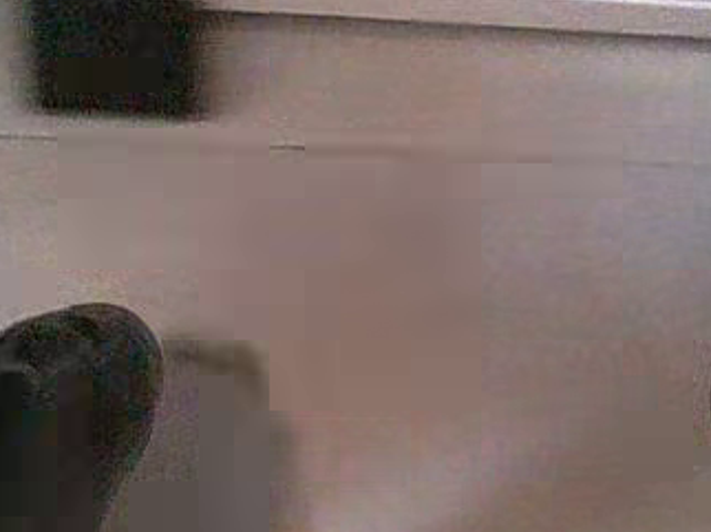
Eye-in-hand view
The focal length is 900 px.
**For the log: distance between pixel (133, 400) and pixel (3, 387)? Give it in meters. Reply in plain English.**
The estimated distance from pixel (3, 387) to pixel (133, 400) is 0.026 m.

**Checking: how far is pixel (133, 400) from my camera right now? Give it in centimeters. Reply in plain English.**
Seen from the camera, pixel (133, 400) lies at a depth of 9.6 cm.

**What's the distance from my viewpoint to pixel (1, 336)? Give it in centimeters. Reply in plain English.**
The distance from the camera to pixel (1, 336) is 8.0 cm.

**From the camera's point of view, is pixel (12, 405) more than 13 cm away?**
no

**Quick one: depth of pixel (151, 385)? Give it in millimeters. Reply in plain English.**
Pixel (151, 385) lies at roughly 103 mm from the camera.

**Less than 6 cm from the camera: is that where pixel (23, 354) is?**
no

